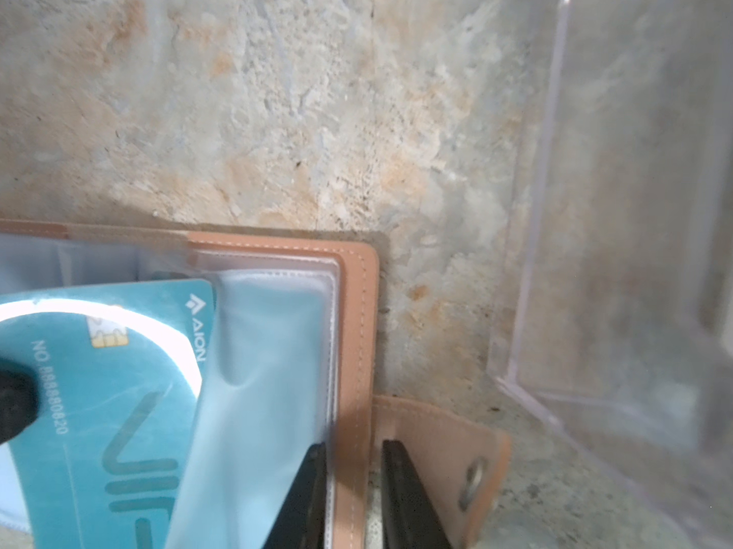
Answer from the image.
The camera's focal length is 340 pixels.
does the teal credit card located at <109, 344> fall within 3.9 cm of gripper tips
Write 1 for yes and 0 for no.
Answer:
0
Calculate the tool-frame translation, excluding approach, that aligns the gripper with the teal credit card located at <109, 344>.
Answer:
left 6.9 cm, then up 2.7 cm
